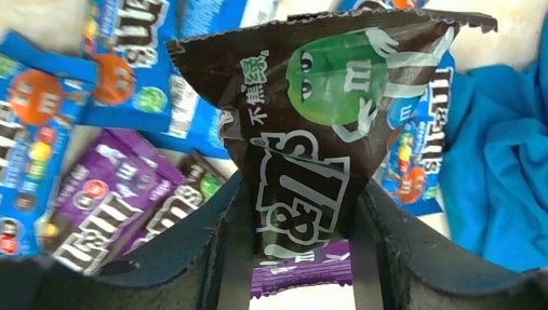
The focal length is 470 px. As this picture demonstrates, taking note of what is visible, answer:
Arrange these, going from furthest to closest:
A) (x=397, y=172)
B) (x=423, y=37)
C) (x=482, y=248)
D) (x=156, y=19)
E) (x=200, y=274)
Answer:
(x=482, y=248) > (x=397, y=172) > (x=156, y=19) > (x=423, y=37) > (x=200, y=274)

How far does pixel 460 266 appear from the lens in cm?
7.5

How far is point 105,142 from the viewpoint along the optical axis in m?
0.293

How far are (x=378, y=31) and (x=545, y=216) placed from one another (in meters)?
0.322

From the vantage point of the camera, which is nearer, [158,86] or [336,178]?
[336,178]

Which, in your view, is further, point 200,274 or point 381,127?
point 381,127

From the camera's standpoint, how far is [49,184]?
27.5cm

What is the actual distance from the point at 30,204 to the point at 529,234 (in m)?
0.352

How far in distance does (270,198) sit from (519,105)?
0.337m

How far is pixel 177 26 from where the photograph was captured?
28.5 centimetres

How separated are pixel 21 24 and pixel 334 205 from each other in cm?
24.1

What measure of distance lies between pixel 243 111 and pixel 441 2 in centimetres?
29.4

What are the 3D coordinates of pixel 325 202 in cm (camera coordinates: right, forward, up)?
(1.3, 12.0, -1.2)

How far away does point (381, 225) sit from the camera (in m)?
0.097

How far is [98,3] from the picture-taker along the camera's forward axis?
261 mm

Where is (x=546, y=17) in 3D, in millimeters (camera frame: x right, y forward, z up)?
(232, 374, 117)

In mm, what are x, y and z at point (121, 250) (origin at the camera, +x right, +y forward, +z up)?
(-97, 310, -60)

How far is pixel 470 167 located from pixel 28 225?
30.7 cm

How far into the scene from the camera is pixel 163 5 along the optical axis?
272 millimetres

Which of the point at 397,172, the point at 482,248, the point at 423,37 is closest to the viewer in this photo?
the point at 423,37

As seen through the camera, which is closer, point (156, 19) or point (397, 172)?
point (156, 19)

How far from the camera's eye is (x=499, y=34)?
366mm

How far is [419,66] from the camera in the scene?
0.100 m
